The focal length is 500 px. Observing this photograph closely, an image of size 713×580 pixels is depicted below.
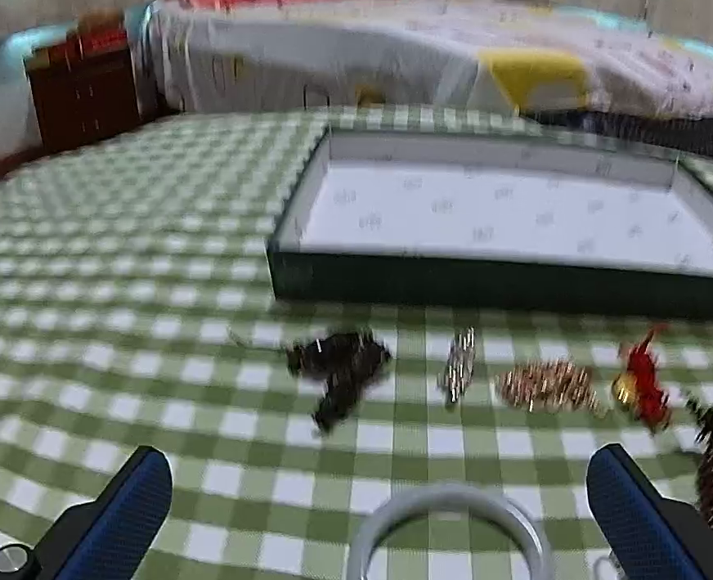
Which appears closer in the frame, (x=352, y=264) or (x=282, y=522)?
(x=282, y=522)

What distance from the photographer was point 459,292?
25.8cm

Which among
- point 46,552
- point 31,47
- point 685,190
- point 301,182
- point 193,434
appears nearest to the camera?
point 46,552

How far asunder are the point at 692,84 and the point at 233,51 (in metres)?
1.197

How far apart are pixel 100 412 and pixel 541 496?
19.5 centimetres

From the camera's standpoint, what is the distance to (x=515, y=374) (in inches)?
8.81

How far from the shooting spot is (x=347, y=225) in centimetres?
34.4

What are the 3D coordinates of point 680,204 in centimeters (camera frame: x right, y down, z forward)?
(29.4, -8.1, 38.7)

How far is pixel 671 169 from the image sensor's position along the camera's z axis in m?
0.400

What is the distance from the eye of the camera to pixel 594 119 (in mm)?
727

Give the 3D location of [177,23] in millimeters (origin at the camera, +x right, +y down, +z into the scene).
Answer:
(-681, -1007, 1627)

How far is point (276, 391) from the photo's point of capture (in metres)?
0.221

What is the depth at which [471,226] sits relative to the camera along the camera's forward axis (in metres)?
0.343

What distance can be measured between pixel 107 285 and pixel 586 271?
28.1 centimetres

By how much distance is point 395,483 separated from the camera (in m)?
0.182

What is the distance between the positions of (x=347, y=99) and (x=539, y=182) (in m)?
0.530

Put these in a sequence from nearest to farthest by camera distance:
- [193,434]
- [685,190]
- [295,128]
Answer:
[193,434] < [685,190] < [295,128]

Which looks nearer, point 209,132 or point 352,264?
point 352,264

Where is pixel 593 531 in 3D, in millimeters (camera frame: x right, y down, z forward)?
(88, 90, 157)

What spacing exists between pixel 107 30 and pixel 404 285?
2.152 m

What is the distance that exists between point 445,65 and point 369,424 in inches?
22.89

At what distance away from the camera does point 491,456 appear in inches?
7.45

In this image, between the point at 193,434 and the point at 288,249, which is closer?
the point at 193,434
